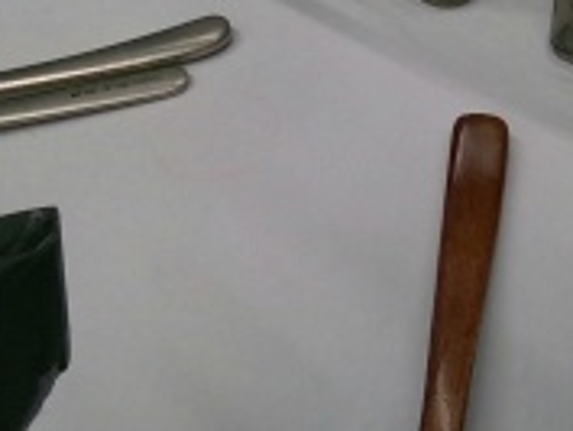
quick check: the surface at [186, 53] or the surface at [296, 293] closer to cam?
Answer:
It looks like the surface at [296, 293] is nearer.
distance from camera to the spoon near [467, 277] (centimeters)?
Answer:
About 16.2 centimetres.
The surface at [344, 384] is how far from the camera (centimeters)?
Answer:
I'd estimate 15.7 centimetres.
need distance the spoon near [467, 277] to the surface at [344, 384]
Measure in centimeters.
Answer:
Looks like 3.7 centimetres.
